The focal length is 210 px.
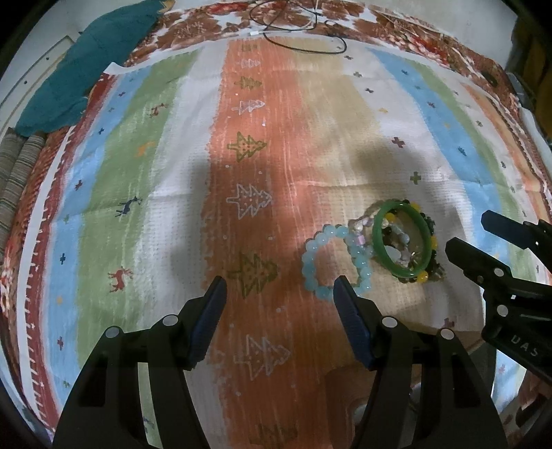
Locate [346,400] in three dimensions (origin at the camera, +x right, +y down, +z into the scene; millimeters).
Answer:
(56, 146, 129)

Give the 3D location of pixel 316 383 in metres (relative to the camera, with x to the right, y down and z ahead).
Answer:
(0.029, 0.125, 0.135)

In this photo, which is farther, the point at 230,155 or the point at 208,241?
the point at 230,155

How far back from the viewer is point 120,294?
0.156m

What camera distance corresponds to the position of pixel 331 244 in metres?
0.179

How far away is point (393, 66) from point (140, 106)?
1.644 feet

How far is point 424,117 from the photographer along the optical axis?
0.816 ft

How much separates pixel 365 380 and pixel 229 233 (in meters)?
0.176

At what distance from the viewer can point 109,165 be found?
8.25 inches

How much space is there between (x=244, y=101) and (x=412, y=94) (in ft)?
0.974

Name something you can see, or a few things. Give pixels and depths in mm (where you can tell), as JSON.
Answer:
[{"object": "teal cushion", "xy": [86, 69]}, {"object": "striped cloth", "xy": [173, 173], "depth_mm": 199}, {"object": "green bangle", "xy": [402, 238]}, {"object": "yellow-and-dark bead bracelet", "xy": [426, 275]}, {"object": "black cable", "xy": [304, 38]}, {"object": "light blue bead bracelet", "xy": [331, 264]}]

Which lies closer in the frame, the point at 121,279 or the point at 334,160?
the point at 121,279

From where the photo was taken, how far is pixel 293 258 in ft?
0.569

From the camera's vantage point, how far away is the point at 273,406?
0.124 meters

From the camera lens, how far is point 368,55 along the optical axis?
31.7cm

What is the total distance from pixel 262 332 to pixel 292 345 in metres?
0.026

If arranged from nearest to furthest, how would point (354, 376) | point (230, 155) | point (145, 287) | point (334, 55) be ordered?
1. point (354, 376)
2. point (145, 287)
3. point (230, 155)
4. point (334, 55)

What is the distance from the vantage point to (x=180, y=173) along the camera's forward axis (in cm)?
19.9
